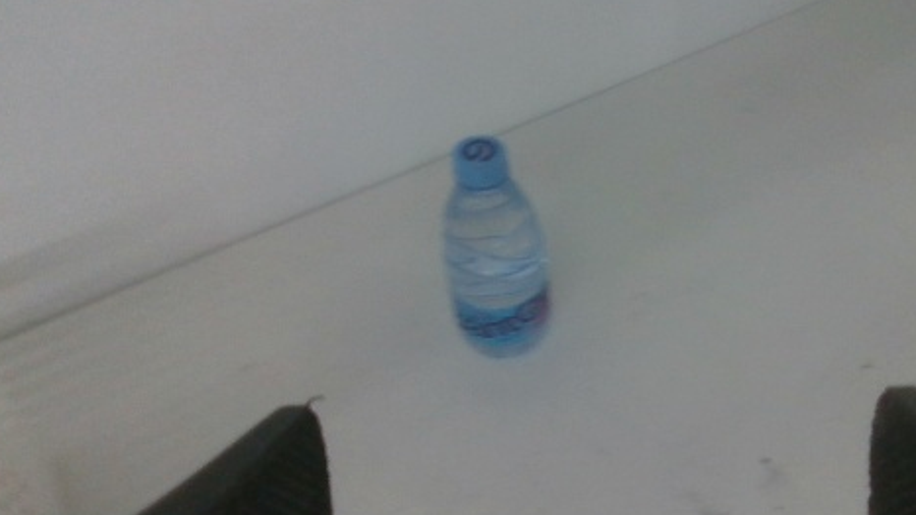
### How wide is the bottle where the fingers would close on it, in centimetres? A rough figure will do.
6 centimetres

